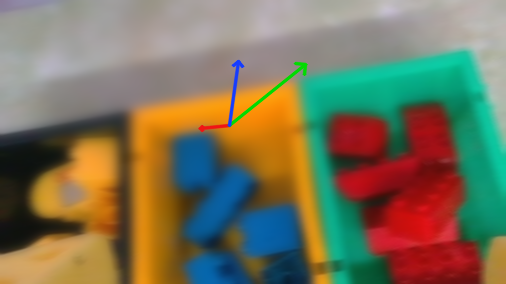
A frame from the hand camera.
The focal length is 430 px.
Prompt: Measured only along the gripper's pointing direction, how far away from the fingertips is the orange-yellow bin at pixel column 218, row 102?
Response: ~19.1 centimetres

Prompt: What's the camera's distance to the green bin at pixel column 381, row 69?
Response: ~29.4 centimetres

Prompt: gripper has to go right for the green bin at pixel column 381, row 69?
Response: Yep

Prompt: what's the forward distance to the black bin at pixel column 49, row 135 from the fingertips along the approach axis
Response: ~18.2 centimetres

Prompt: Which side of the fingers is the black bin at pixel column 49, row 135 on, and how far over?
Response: Left 18.1 centimetres

